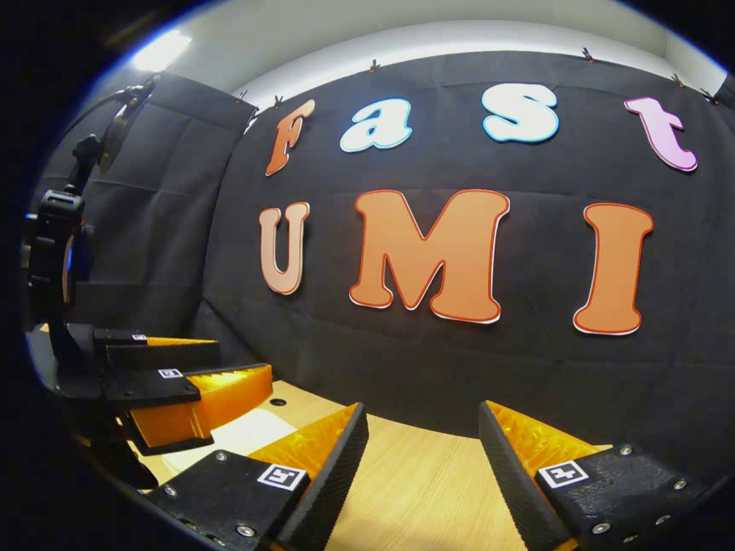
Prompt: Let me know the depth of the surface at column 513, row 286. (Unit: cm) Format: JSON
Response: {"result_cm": 48}

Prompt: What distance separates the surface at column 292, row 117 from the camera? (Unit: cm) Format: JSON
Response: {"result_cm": 90}

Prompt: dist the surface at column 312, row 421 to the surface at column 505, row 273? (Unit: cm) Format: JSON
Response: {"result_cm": 67}

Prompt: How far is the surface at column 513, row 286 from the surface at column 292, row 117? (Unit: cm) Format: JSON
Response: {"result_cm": 105}

